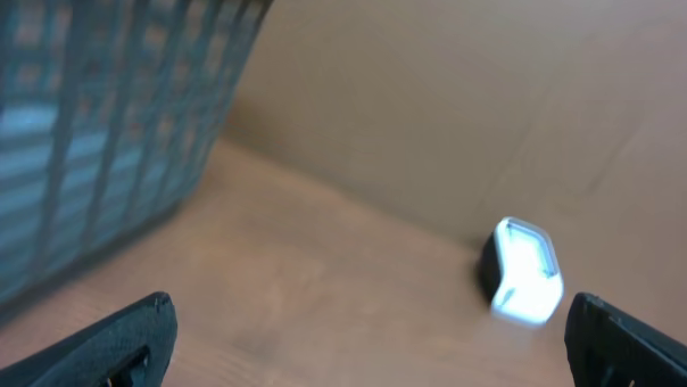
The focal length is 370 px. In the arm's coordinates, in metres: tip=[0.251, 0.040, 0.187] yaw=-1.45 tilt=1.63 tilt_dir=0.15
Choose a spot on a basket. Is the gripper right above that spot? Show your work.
Basket: pixel (102, 125)
Going straight down, the gripper lands: below the picture
Error right in the picture ≈ -0.150 m
Error up in the picture ≈ 0.140 m
Picture right, in the arm's axes = (cos(yaw), sin(yaw)) = (cos(-1.45), sin(-1.45)) = (0.121, -0.993)
Picture up, in the arm's axes = (-sin(yaw), cos(yaw)) = (0.993, 0.121)
Move = error right · picture right + error up · picture up = -0.150 · (0.121, -0.993) + 0.140 · (0.993, 0.121) = (0.121, 0.166) m
Target = tip + move = (0.251, 0.040) + (0.121, 0.166) = (0.372, 0.206) m
Length of the move = √(0.121² + 0.166²) = 0.205 m
Lined up (within 0.02 m)? 0.205 ≥ 0.02, so no
